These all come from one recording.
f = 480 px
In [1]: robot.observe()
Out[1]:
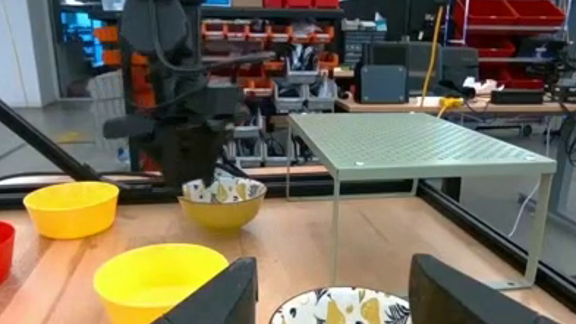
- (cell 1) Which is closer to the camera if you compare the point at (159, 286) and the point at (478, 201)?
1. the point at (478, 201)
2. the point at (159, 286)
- 2
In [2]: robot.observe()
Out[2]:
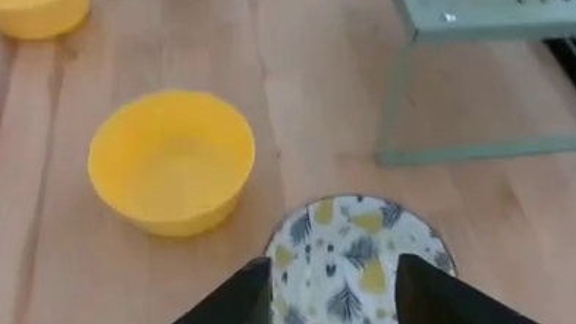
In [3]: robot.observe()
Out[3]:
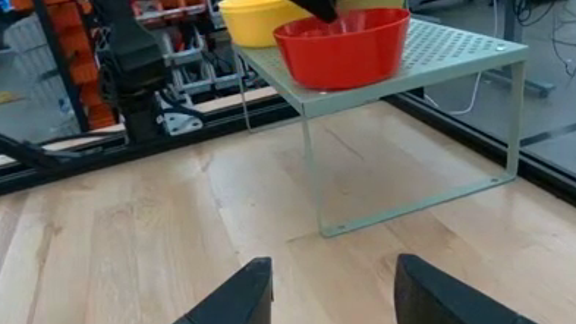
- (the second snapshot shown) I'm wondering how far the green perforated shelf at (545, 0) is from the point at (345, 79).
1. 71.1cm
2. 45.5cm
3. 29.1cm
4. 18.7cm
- 4
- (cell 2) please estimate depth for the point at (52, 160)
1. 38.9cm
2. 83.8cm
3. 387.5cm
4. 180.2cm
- 1
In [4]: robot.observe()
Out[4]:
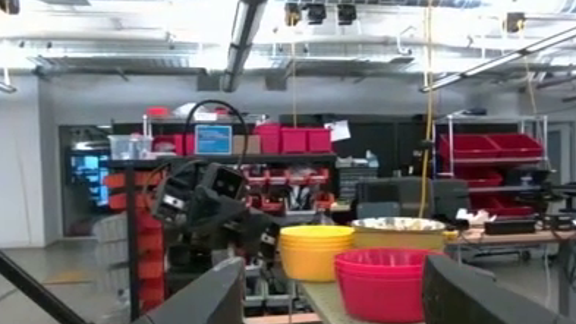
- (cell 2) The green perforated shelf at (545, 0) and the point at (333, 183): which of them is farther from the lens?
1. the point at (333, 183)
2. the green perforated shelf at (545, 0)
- 1
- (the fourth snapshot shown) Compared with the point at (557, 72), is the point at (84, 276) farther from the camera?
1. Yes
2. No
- 2
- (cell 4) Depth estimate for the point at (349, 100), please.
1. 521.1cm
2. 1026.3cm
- 1
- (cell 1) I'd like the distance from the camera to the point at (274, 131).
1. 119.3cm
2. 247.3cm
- 2
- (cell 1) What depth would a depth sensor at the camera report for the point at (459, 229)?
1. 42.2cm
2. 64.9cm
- 2
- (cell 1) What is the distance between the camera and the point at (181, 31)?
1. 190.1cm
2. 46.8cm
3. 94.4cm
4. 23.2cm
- 2
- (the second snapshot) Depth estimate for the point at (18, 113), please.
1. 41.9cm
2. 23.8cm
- 1
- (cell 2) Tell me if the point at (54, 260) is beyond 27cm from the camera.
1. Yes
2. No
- 1
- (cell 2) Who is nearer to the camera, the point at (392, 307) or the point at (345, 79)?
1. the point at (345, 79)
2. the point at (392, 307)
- 2
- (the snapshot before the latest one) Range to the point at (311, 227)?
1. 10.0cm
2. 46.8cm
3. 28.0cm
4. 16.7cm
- 2
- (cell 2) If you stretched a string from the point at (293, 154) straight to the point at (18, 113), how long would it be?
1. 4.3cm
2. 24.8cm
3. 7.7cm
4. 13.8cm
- 2
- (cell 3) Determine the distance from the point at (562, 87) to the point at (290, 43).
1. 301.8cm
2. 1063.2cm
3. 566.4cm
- 1
